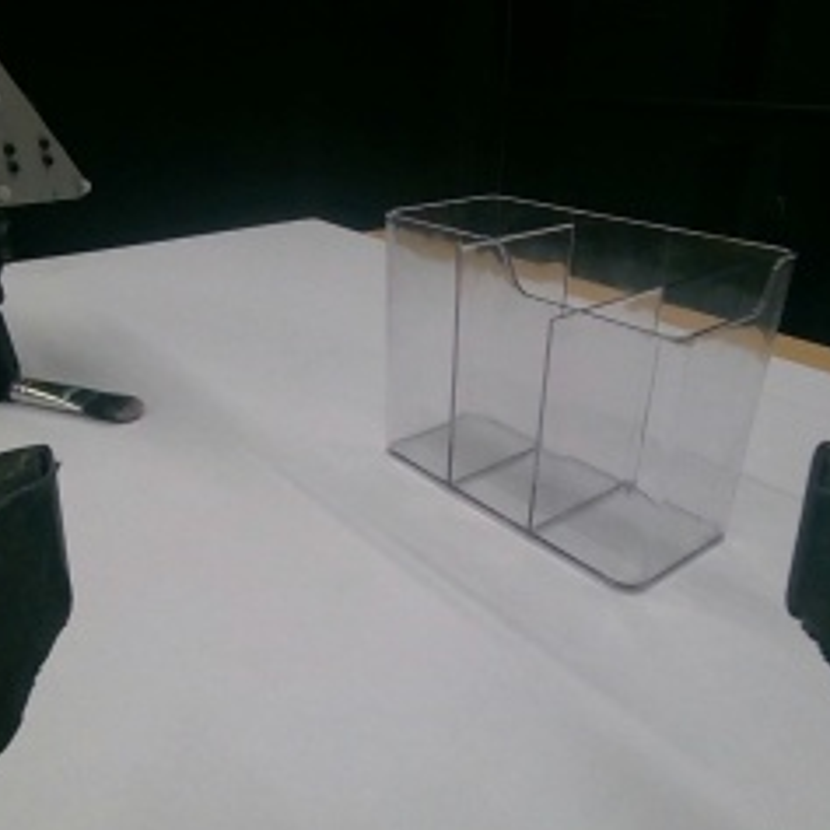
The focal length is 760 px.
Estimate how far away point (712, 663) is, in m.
0.214
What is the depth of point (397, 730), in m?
0.196
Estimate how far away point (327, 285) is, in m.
0.563
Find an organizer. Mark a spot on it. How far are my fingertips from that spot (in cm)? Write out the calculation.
Where the fingertips would meet: pixel (416, 464), depth ~ 11.2 cm
Organizer: pixel (586, 323), depth ~ 22.2 cm
Ahead = object depth - fingertip depth = 22.2 - 11.2 = 11.0 cm
Right of the fingertips ~ 5.8 cm
Down from the fingertips ~ -3.4 cm
Total distance = sqrt(ahead**2 + right**2 + down**2) = sqrt(11.0**2 + 5.8**2 + (-3.4)**2) = 12.9 cm
